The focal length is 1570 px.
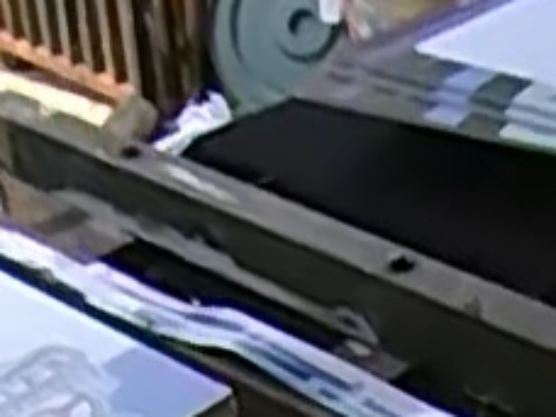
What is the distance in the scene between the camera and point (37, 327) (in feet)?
3.031

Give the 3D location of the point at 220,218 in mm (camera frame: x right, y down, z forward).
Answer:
(-40, 7, 1134)

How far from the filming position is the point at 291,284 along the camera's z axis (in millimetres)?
1146

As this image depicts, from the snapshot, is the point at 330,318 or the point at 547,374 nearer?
the point at 547,374

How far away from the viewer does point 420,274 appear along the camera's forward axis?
40.12 inches

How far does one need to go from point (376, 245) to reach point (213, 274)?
181mm

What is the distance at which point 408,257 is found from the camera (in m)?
1.028

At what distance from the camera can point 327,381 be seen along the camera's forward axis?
35.15 inches

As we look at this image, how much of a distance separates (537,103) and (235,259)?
10.29 inches

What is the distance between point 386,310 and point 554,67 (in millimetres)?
317

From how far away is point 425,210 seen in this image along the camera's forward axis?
1.156 m

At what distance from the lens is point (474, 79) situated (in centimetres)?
122.9

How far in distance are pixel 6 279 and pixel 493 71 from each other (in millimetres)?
432

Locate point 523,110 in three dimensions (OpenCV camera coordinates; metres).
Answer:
(0.187, -0.075, 1.191)

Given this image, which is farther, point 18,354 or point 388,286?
point 388,286

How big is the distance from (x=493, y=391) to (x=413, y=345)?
0.075m

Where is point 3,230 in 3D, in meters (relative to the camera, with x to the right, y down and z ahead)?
(-0.194, 0.016, 1.147)

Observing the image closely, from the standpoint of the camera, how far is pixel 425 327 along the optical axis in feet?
3.335

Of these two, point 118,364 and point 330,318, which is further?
point 330,318

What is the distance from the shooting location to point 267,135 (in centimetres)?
126.5

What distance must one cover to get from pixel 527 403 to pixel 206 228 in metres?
0.305
